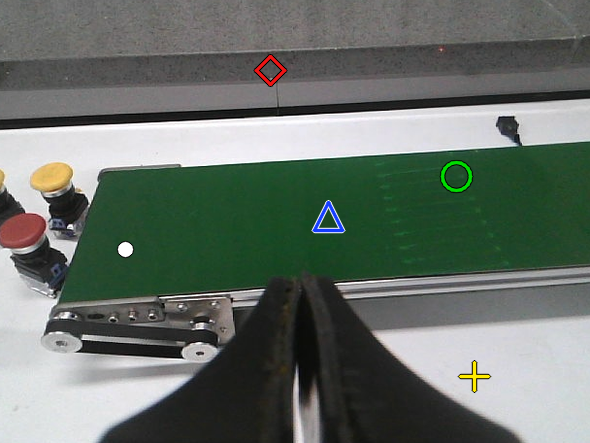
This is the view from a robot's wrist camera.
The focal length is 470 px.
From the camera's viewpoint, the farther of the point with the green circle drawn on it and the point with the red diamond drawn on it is the point with the red diamond drawn on it.
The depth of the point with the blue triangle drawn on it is 41.6 cm.
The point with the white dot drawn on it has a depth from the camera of 39.5 cm.
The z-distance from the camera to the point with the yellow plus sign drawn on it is 38.6 cm.
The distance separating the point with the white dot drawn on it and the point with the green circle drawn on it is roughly 30.3 cm.
